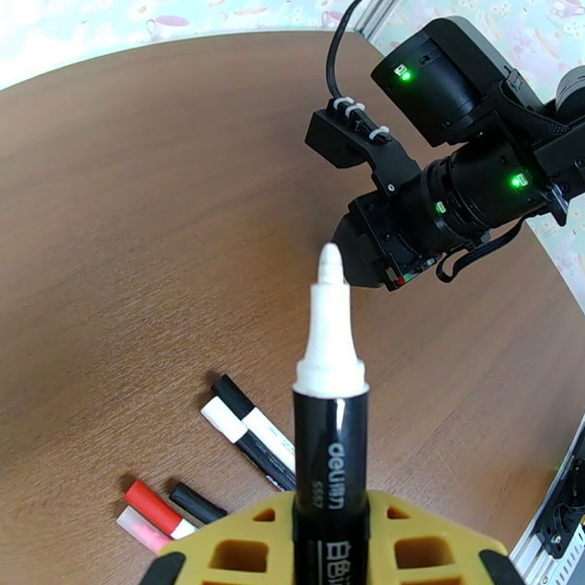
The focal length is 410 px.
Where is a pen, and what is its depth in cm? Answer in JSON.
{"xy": [329, 389], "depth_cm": 6.8}
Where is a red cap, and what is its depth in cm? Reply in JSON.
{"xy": [139, 496], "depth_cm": 20.6}
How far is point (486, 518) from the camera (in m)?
0.324
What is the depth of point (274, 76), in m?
0.441
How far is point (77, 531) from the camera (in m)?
0.185
